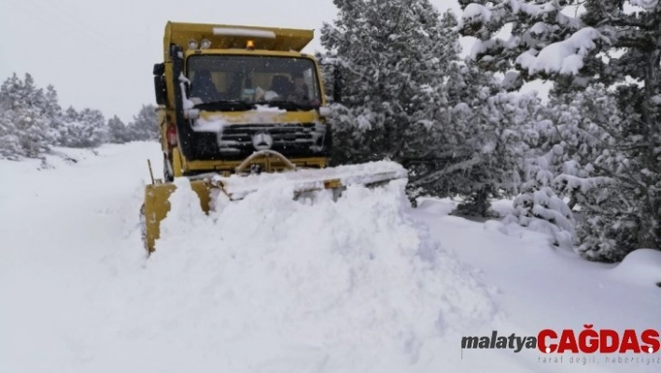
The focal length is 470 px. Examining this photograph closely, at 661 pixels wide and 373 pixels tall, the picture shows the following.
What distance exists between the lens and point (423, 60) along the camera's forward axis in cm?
981

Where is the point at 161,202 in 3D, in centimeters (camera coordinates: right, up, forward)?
(-174, -16, 481)

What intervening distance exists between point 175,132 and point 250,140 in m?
1.31

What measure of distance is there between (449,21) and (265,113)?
617 cm

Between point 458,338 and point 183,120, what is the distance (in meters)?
4.54

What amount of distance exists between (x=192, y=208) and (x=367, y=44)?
6514 mm

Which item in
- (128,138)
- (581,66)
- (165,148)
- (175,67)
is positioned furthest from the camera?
(128,138)

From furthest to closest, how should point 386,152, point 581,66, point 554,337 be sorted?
point 386,152 > point 581,66 > point 554,337

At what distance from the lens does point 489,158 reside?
402 inches

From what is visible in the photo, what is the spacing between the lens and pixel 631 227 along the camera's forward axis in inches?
244

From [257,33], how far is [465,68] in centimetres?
499

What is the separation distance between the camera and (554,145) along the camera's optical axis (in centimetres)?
1009

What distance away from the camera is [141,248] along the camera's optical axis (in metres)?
5.11

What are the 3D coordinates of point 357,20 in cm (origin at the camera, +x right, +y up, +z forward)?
(57, 359, 1005)

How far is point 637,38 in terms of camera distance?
493 cm

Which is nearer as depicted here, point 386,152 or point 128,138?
point 386,152

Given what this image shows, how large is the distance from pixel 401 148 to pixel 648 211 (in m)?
5.53

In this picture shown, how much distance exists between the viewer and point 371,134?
1027 centimetres

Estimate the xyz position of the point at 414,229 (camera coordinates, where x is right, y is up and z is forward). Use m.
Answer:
(0.76, -0.39, 4.20)

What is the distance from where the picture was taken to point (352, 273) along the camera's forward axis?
3.54 m

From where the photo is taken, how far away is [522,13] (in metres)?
4.83

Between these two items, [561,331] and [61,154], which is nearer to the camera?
[561,331]

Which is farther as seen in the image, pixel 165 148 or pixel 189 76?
pixel 165 148
